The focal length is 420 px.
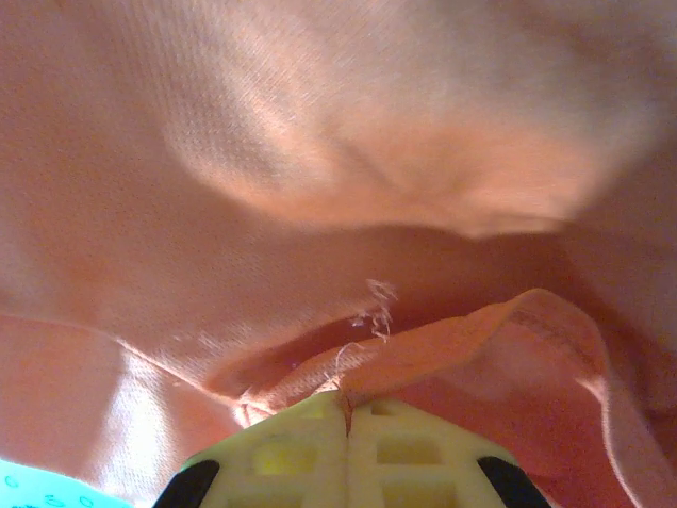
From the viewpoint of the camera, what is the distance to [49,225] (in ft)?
0.357

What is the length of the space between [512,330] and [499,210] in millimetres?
30

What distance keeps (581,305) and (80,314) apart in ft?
0.450

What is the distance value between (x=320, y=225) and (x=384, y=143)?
0.087 ft

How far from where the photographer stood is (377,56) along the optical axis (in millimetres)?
92

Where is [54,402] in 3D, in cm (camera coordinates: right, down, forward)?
(-8.6, 4.5, 12.6)

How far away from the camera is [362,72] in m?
0.093

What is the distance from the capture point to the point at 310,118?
9.7 cm

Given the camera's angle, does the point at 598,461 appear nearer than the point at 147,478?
Yes

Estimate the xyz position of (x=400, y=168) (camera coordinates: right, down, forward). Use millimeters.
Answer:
(15, -21, 101)

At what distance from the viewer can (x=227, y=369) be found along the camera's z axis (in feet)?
0.392

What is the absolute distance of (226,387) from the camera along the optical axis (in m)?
0.121

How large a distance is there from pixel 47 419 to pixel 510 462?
13.3 centimetres

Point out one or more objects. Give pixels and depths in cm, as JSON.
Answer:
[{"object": "t-shirt", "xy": [316, 159], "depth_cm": 10.0}]

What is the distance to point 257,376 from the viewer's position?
120 millimetres

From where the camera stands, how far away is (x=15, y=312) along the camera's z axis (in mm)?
113
